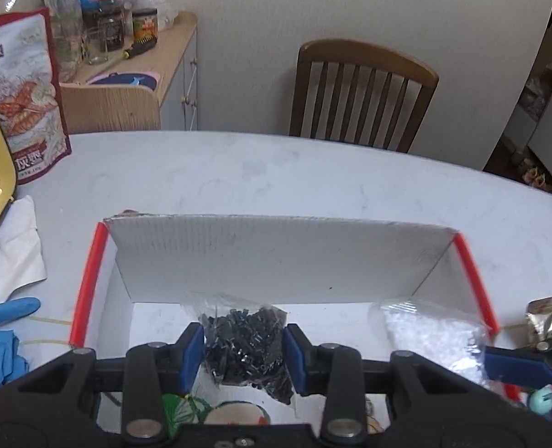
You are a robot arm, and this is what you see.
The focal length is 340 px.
the depth at the spot at [371, 85]? Round it. It's roughly 38 inches from the lens.
In the actual world, the spot at [371, 85] is how far from the spot at [453, 396]? Round it. Close to 41 inches.
Check which of the spot at [224, 234] and the spot at [453, 396] is farther from the camera. The spot at [224, 234] is the more distant one.
Distance of the spot at [56, 169] from the lens? Round it. The depth is 15 inches.
